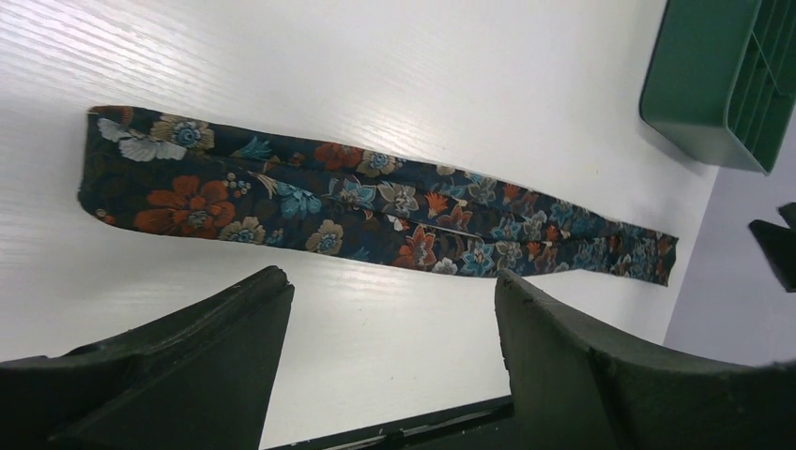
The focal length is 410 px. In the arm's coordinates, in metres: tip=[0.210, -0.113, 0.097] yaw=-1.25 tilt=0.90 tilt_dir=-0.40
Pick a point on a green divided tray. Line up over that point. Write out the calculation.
Green divided tray: at (720, 86)
Going straight down, the gripper lands at: (301, 232)
Gap right in the picture ≈ 0.411 m
Gap up in the picture ≈ 0.087 m
Picture right, in the arm's axes = (cos(yaw), sin(yaw)) = (cos(-1.25), sin(-1.25)) = (0.315, -0.949)
Picture up, in the arm's axes = (-sin(yaw), cos(yaw)) = (0.949, 0.315)
Move = gap right × picture right + gap up × picture up = 0.411 × (0.315, -0.949) + 0.087 × (0.949, 0.315) = (0.212, -0.363) m
New position = tip + move = (0.210, -0.113) + (0.212, -0.363) = (0.422, -0.476) m
Length of the move = √(0.212² + (-0.363)²) = 0.420 m
Lined up to begin with (within 0.02 m)? 0.420 ≥ 0.02, so no
